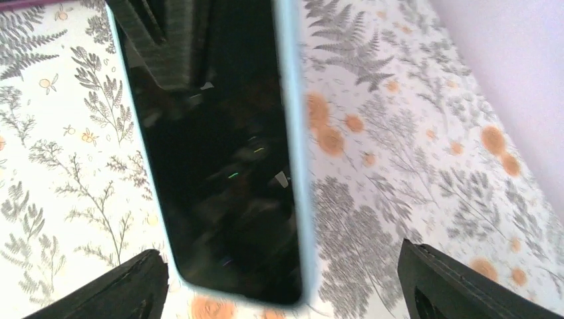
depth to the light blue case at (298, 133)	98 mm.
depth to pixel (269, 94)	96 mm.
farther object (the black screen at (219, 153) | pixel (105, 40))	Pixel (105, 40).
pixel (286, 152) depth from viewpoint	100 mm.
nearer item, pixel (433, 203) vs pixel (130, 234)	Pixel (130, 234).
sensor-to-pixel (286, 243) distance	113 mm.
